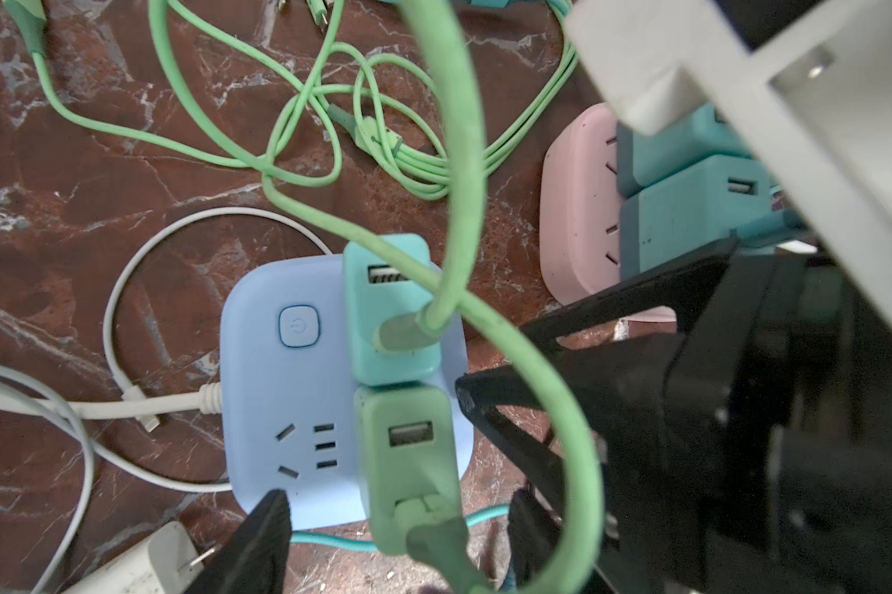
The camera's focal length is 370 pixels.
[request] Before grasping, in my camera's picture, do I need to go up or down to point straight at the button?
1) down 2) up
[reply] 2
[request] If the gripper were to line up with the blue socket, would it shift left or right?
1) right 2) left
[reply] 2
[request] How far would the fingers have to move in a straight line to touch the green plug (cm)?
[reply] 1.3 cm
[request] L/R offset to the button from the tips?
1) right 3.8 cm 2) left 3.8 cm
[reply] 2
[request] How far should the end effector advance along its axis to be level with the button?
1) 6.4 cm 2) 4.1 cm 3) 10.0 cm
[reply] 1
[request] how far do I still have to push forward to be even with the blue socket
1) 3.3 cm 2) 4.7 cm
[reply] 2
